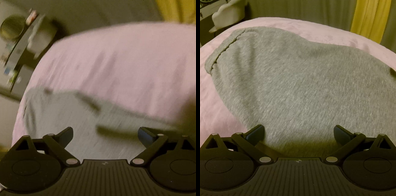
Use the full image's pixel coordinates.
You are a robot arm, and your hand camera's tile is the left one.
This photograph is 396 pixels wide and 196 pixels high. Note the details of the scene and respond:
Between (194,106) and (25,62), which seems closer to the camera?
(194,106)

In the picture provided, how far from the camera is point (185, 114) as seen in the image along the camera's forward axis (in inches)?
5.12

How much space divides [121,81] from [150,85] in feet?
0.197

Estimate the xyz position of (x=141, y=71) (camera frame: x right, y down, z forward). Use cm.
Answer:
(8.5, -5.3, 20.5)

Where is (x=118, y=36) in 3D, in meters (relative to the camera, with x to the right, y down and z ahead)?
(0.055, -0.177, 0.283)

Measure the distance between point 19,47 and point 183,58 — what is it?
1805 mm

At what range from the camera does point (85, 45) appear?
0.355 metres

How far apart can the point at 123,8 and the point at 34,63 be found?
4.662 feet

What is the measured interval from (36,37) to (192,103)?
1.570 metres

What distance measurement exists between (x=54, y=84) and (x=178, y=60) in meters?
0.374

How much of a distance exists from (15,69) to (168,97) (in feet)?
5.954

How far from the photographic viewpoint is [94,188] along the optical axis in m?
0.037

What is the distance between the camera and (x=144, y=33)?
9.44 inches

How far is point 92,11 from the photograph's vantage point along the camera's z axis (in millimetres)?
924

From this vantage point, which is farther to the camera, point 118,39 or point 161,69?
point 118,39

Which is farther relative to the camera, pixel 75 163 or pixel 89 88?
pixel 89 88

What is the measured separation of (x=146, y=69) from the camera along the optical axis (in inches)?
7.87

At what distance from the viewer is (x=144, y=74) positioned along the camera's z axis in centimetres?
19.8

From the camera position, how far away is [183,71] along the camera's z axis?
0.155 metres

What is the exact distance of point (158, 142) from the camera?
0.232 feet

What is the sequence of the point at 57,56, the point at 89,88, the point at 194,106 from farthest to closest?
the point at 57,56, the point at 89,88, the point at 194,106

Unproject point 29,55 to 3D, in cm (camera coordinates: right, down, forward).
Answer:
(-104.1, -63.8, 136.6)

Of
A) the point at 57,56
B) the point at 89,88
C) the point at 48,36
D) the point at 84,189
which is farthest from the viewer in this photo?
the point at 48,36
